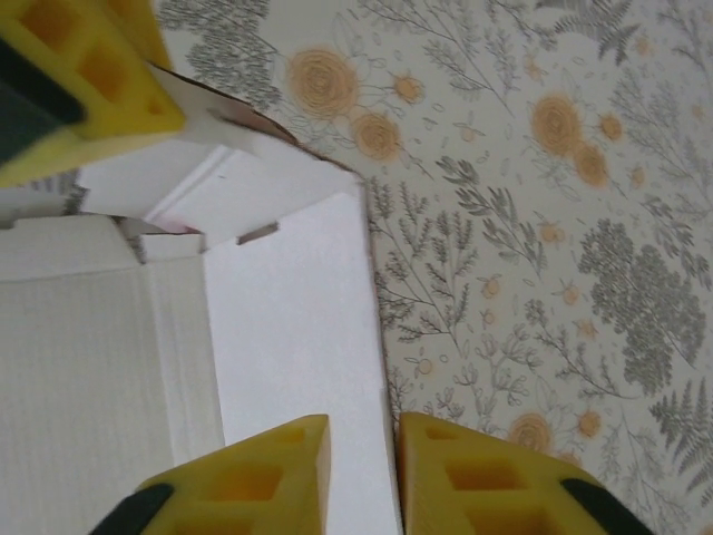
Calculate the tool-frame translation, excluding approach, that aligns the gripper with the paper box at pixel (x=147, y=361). 9.9cm to the left, 5.3cm down
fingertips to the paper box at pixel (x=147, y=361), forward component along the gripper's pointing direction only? 9.5cm
